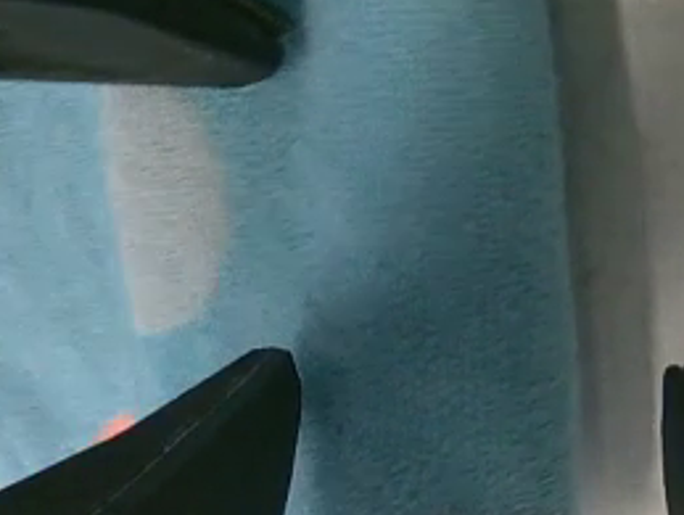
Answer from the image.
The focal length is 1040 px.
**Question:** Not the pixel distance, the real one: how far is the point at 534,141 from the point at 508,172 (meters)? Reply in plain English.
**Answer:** The vector from the point at 534,141 to the point at 508,172 has a length of 0.006 m.

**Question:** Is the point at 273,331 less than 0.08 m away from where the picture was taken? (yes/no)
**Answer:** no

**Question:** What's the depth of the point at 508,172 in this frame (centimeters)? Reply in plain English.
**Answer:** Looking through the camera, the point at 508,172 is about 14.4 cm away.

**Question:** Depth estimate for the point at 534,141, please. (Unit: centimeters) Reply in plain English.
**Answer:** The point at 534,141 sits 14.5 cm from the camera.

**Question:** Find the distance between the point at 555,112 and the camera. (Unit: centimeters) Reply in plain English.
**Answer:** The camera is separated from the point at 555,112 by 14.9 cm.

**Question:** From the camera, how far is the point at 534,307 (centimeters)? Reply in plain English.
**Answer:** The distance between the lens and the point at 534,307 is 14.9 cm.

